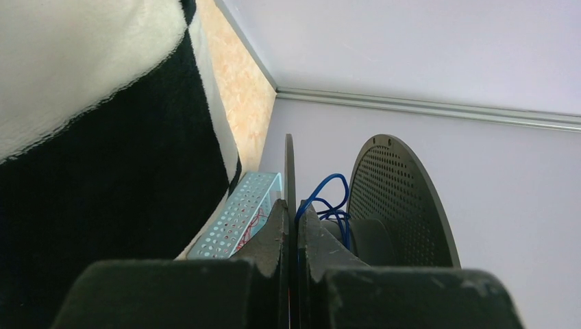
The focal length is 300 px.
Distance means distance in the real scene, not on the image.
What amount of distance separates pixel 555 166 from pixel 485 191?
0.175 meters

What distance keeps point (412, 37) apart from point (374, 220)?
0.492 m

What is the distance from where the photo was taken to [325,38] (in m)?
0.620

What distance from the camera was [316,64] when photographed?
0.732 meters

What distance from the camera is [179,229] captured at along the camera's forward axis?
0.217m

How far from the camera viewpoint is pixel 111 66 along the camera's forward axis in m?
0.122

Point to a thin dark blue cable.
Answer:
(327,199)

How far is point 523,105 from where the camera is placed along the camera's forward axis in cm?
73.1

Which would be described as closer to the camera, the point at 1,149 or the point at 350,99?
the point at 1,149

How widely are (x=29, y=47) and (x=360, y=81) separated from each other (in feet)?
2.438

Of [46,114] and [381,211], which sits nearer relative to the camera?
[46,114]

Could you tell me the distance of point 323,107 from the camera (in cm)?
88.8

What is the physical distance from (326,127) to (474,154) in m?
0.400

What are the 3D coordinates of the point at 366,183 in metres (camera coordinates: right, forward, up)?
(0.052, 0.214, -0.014)

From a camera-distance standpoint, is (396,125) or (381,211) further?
(396,125)

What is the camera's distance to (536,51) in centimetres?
53.6

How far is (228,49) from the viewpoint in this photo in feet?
1.896

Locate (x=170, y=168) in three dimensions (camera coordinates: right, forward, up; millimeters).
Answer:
(-77, 182, -2)
